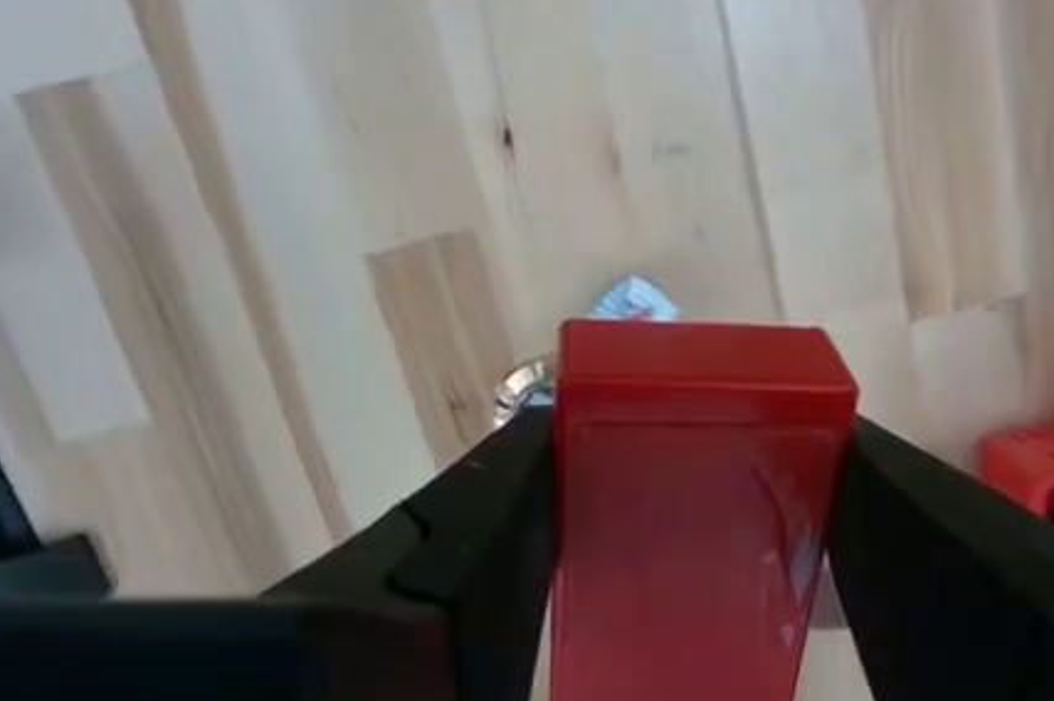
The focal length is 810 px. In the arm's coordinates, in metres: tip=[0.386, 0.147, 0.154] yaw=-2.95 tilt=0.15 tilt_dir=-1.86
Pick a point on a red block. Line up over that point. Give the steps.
Red block: at (699, 509)
Spot straight below the gripper: (692, 444)
Gap right in the image ≈ -0.001 m
Gap up in the image ≈ -0.002 m
Image right, in the arm's axes = (cos(yaw), sin(yaw)) = (cos(-2.95), sin(-2.95)) = (-0.982, -0.190)
Image up, in the arm's axes = (-sin(yaw), cos(yaw)) = (0.190, -0.982)
Move = gap right * image right + gap up * image up = -0.001 * (-0.982, -0.190) + (-0.002) * (0.190, -0.982) = (0.001, 0.002) m
New position = tip + move = (0.386, 0.147) + (0.001, 0.002) = (0.387, 0.149) m
Length of the move = sqrt(0.001^2 + 0.002^2) = 0.002 m
Lined up to begin with (within 0.02 m)? 0.002 < 0.02, so yes
